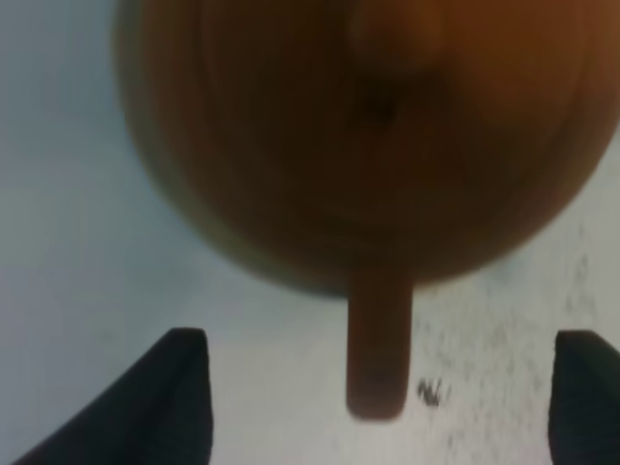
### Work out how far the gripper fingertips are from the brown teapot at <374, 72>. In metres, please.
0.05

